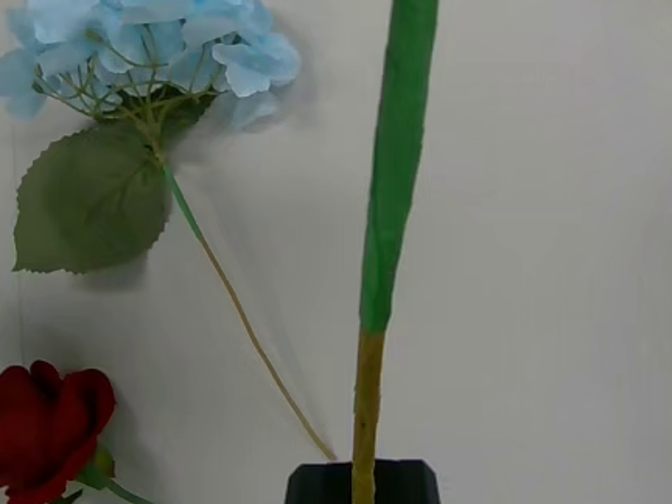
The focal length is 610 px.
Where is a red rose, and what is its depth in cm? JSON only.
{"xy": [35, 434], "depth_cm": 33.6}
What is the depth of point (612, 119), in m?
0.323
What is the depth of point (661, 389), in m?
0.317
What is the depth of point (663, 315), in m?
0.317
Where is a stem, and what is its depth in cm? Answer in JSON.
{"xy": [178, 193], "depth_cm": 37.2}
